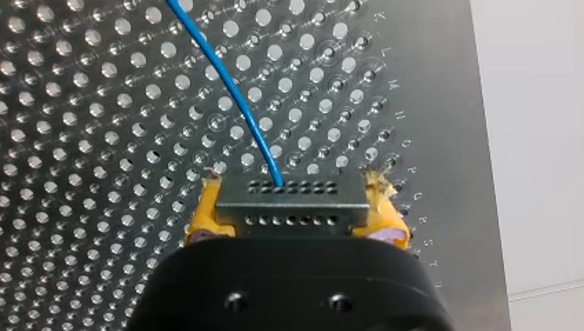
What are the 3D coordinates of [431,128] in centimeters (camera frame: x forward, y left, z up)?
(26.3, -9.0, 2.6)

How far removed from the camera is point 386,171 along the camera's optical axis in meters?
0.277

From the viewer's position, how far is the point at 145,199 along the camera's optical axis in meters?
0.294

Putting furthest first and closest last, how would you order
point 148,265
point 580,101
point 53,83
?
point 580,101, point 148,265, point 53,83

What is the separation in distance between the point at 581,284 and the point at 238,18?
497 mm

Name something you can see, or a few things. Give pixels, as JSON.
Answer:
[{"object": "connector", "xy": [289, 200]}]

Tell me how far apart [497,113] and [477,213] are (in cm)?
17.9

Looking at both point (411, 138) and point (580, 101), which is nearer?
point (411, 138)

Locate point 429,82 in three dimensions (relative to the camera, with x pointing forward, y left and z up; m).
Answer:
(0.251, -0.084, 0.053)

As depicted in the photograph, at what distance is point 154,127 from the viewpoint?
27.0 centimetres

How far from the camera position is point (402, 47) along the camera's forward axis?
243 millimetres

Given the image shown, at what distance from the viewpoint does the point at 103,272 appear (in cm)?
32.4

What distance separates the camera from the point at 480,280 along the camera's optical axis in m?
0.314

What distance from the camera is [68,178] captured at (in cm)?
28.9

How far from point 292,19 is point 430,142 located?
116 millimetres

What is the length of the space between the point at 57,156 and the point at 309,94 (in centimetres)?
17.6

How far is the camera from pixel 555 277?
0.489 m

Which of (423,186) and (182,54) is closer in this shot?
(182,54)
